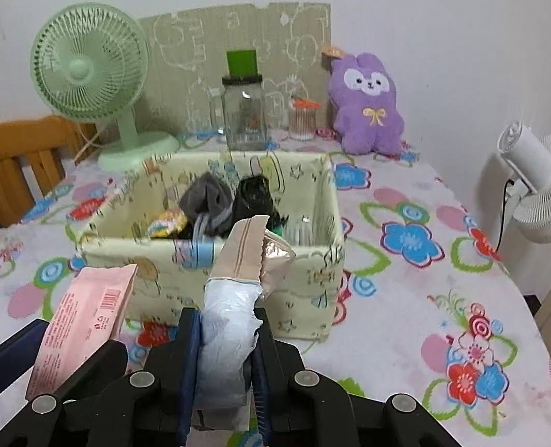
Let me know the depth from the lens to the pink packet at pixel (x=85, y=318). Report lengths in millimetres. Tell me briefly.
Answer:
About 128 millimeters.
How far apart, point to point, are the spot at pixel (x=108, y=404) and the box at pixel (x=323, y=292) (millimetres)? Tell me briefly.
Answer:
168 millimeters or so.
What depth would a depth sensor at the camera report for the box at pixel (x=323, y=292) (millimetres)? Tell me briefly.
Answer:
Somewhere near 212 millimeters.
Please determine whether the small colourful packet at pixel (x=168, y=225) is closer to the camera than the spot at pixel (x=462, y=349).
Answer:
No.
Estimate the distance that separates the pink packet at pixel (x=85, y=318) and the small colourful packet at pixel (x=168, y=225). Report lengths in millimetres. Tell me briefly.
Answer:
They're about 175 millimeters apart.
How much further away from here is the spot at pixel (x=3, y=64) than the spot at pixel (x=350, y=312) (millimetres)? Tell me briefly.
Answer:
251 millimeters more distance.
